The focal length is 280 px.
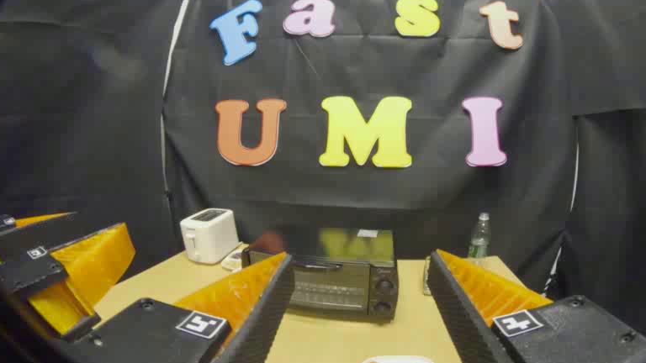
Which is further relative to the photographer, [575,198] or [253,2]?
[253,2]

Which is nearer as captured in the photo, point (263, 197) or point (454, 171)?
point (454, 171)

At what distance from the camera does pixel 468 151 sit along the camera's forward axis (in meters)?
0.946

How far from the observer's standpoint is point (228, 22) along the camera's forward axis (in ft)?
3.290

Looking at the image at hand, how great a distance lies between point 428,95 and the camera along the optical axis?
98.5 cm

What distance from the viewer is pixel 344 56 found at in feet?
3.313

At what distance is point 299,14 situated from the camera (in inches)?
39.35

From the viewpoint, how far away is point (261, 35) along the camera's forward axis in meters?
1.028

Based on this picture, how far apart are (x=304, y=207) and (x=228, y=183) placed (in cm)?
33.8

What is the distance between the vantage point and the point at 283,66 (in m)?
1.042

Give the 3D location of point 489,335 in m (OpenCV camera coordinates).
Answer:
(0.051, 0.061, 0.063)

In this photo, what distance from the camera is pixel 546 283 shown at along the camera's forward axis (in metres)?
0.875

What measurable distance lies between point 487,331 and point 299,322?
0.614m

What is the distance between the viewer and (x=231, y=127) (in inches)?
42.29

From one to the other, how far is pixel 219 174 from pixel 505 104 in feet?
4.062

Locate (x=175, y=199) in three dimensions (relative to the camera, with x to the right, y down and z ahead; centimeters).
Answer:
(-66.4, 10.8, 109.0)

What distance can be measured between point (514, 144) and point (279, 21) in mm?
1192

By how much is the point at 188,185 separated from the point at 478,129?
1244 mm

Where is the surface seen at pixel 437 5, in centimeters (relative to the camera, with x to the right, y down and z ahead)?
(51.0, -92.0, 92.4)

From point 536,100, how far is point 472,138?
394 mm
